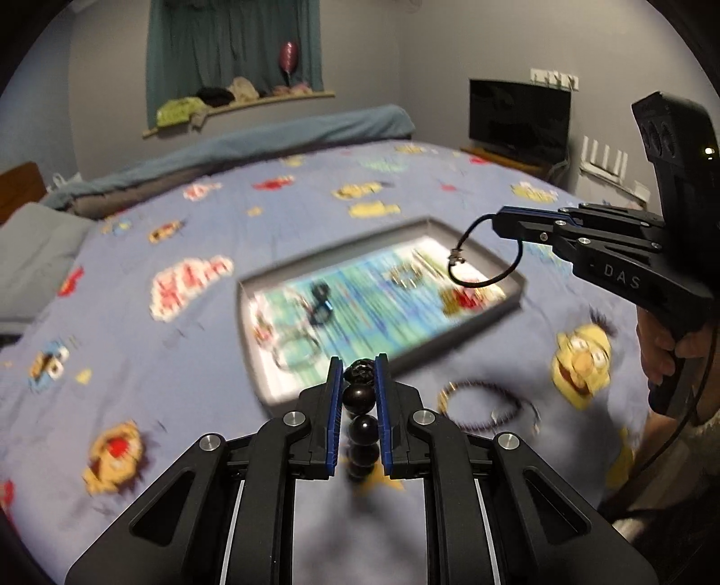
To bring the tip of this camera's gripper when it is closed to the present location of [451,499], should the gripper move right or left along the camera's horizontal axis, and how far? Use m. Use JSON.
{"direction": "right", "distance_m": 0.021}

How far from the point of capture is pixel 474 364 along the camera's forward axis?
23.8 cm

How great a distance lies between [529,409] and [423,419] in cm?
19.0

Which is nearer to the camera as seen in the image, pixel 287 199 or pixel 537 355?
pixel 537 355

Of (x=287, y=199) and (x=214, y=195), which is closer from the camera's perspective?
(x=287, y=199)

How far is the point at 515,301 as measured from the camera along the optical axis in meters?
0.27

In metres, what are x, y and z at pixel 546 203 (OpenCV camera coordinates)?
(0.463, -0.233, 0.545)

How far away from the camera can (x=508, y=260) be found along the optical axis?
1.183 ft

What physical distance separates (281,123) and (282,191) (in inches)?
25.69

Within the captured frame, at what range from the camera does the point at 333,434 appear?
7.4 cm

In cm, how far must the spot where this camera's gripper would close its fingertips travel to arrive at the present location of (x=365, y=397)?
1.9

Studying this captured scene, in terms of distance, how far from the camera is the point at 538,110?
100.1 cm

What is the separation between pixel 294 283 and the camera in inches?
14.02

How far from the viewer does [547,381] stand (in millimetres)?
213

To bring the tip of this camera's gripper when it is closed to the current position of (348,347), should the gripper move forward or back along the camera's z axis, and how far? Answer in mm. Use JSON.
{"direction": "forward", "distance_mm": 139}

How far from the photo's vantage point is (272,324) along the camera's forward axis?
11.85 inches

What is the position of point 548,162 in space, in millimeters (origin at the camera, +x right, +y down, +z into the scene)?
(1026, -732, 1116)

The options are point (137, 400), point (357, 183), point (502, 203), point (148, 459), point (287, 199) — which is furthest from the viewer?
point (357, 183)

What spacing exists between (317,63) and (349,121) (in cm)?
132.3

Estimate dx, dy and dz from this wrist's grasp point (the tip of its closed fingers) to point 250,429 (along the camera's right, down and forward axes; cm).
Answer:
(-9.3, 7.8, 7.4)

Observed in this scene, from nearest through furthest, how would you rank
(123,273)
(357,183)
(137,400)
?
(137,400)
(123,273)
(357,183)

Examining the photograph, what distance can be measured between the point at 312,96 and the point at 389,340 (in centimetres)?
239.6

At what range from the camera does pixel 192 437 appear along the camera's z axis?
19.2 centimetres

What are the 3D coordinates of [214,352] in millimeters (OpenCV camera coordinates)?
(-160, 61, 272)

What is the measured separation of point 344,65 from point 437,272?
2459mm

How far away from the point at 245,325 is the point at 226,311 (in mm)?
63

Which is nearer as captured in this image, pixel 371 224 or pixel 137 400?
pixel 137 400
